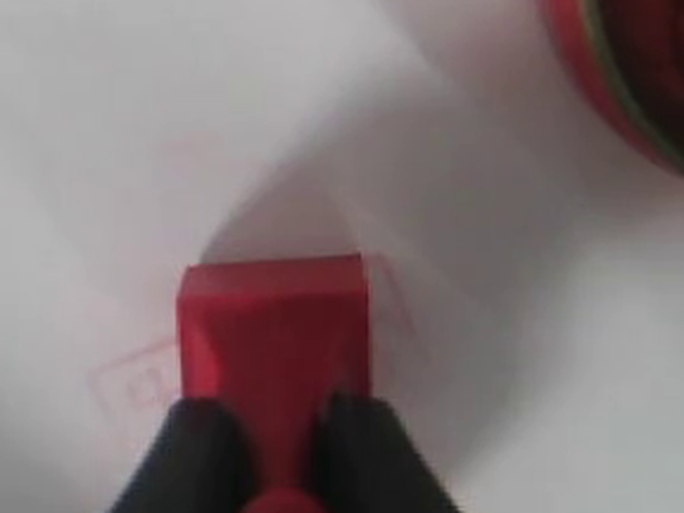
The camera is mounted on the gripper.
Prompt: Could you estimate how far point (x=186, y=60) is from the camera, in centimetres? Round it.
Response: 12 cm

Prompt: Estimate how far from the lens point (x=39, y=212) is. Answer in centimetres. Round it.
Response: 12 cm

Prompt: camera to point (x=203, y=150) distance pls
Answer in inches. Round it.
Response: 5 in

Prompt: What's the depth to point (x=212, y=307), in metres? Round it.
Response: 0.11 m

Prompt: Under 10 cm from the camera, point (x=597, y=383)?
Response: no

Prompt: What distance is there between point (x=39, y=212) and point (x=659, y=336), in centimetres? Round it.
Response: 7 cm

